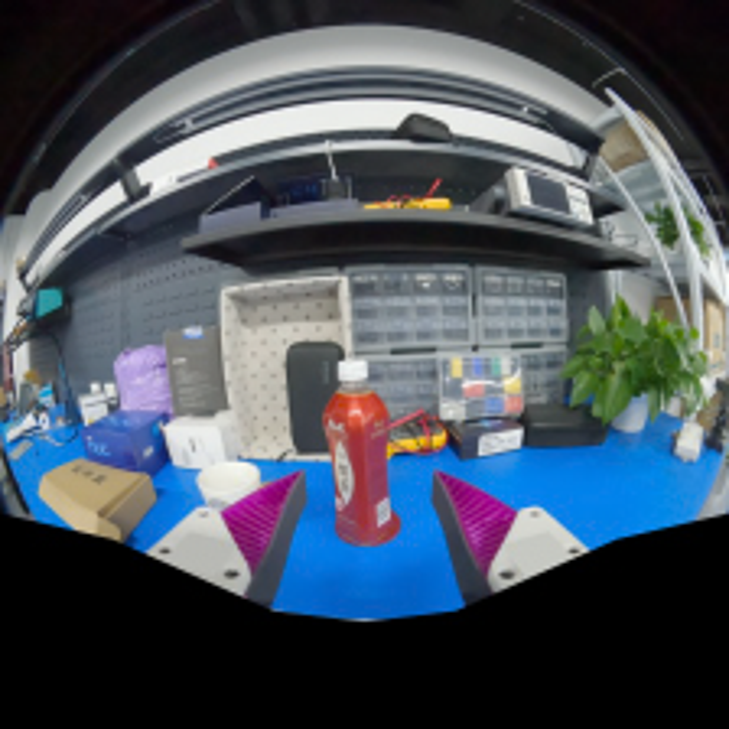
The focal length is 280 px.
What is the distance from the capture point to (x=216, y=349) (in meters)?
0.565

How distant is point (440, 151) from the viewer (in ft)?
1.623

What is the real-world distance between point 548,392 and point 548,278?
0.293 meters

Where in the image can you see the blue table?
(603,489)

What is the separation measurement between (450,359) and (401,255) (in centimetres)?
33.3

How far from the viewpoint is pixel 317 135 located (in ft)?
2.142

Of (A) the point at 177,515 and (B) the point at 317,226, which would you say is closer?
(A) the point at 177,515

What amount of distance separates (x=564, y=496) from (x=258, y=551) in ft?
1.462

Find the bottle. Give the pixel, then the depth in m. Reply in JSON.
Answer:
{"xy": [359, 453], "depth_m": 0.270}

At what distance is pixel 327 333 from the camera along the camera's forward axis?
58.2 centimetres

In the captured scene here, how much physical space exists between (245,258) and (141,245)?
53.5 cm

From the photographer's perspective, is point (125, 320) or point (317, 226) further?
point (125, 320)

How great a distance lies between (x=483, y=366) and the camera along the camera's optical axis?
1.899 feet

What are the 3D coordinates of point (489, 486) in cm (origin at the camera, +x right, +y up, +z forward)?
(20.1, -20.2, 40.1)

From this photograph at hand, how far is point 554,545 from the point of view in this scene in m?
0.061

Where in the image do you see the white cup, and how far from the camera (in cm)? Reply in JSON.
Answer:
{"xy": [229, 483], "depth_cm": 35.1}

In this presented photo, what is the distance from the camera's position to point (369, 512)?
0.290 m

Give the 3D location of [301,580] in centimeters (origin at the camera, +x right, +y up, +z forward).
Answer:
(-7.1, -23.8, 23.5)

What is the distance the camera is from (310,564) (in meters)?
0.264

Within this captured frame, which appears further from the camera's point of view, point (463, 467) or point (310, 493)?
point (463, 467)
